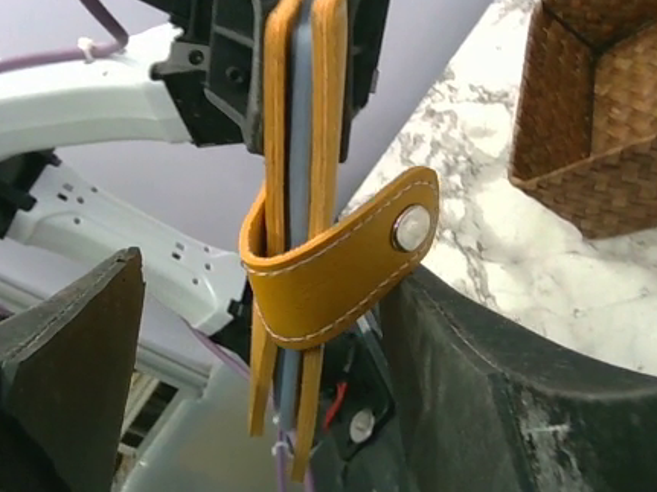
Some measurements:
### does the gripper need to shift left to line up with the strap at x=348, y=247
no

